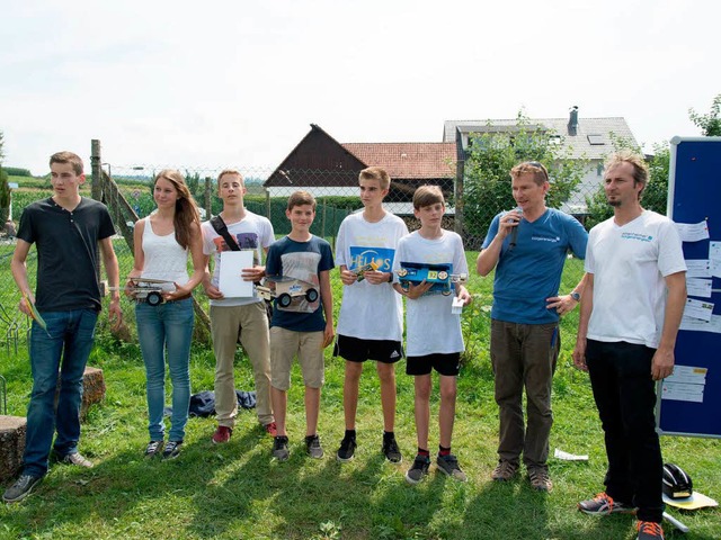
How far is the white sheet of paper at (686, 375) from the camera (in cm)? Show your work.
Edge pixels: (665, 378), (705, 382)
Actual span ~ 23.8 cm
Span in the image = sqrt((705 - 665)**2 + (382 - 378)**2) = 40 px
Focal length ~ 590 px
Depth = focal length * actual span / span in the image = 590 * 23.8 / 40 = 351.1 cm
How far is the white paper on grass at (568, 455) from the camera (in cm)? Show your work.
Edge pixels: (553, 453), (587, 460)
Actual span ~ 24.7 cm
Span in the image = sqrt((587 - 553)**2 + (460 - 453)**2) = 35 px
Depth = focal length * actual span / span in the image = 590 * 24.7 / 35 = 416.4 cm
